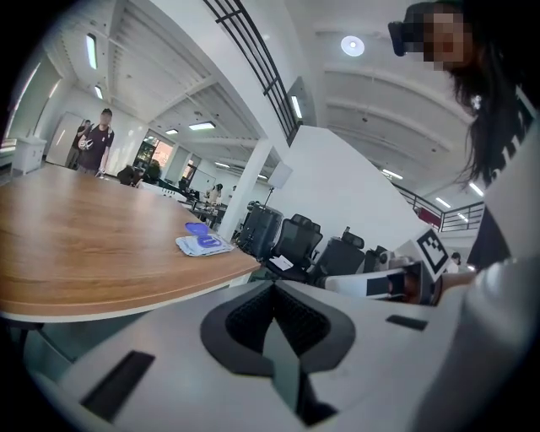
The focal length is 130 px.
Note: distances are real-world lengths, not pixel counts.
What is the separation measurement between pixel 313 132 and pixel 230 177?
3.834 metres

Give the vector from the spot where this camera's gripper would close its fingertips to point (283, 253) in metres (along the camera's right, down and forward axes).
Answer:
(0.180, 0.521, 1.804)

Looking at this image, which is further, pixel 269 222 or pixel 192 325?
pixel 269 222

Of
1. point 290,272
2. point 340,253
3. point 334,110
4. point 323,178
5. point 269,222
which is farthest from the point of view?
point 334,110

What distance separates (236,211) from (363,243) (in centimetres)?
229.6

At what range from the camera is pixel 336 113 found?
378.7 centimetres

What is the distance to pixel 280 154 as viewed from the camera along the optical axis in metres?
3.101

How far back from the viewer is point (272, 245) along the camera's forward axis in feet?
5.923

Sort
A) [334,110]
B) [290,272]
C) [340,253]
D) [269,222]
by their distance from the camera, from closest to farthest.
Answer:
1. [290,272]
2. [340,253]
3. [269,222]
4. [334,110]

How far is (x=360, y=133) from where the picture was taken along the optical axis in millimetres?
4081

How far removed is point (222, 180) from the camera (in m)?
5.477

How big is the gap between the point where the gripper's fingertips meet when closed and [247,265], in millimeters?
420

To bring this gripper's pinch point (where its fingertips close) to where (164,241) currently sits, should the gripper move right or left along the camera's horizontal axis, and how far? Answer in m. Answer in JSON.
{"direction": "left", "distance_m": 0.360}

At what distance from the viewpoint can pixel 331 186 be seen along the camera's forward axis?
2.868m

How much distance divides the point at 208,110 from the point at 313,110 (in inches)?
139.68

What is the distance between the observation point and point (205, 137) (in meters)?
4.008

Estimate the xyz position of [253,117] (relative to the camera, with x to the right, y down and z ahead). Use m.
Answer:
(-0.322, -1.752, 1.913)

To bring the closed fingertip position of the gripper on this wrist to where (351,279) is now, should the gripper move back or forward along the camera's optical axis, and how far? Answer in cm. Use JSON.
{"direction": "forward", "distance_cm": 2.3}

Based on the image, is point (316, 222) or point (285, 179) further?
point (316, 222)

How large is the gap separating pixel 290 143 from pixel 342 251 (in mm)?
3342

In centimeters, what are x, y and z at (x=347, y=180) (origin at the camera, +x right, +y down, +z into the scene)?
(182.2, -85.9, 276.0)

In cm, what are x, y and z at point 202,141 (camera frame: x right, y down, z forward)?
(-266.0, -287.7, 410.0)

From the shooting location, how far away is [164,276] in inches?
8.89

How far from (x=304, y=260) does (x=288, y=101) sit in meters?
3.771

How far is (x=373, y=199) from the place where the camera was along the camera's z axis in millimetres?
2532

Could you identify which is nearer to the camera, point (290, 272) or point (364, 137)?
point (290, 272)

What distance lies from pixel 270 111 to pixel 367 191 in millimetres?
2778
